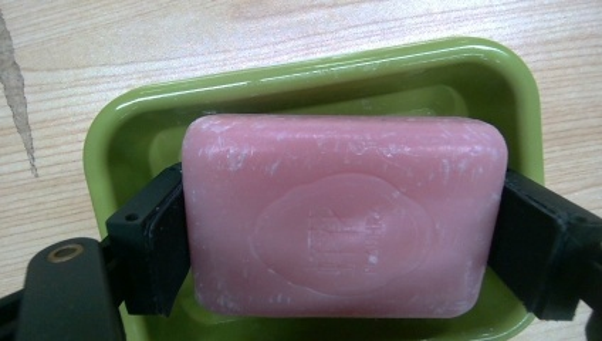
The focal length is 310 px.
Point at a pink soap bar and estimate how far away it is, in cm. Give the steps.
Location: (341, 203)
Opposite edges: (187, 215), (494, 217)
Size in the image = sqrt((494 - 187)^2 + (217 - 215)^2) = 307 px
Actual size ≈ 7.4 cm
Depth = focal length * actual size / size in the image = 310 * 7.4 / 307 = 7.5 cm
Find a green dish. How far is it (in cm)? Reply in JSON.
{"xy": [456, 76], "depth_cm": 9.2}
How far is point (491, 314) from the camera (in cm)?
9.6
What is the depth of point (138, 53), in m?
0.118
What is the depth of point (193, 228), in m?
0.075
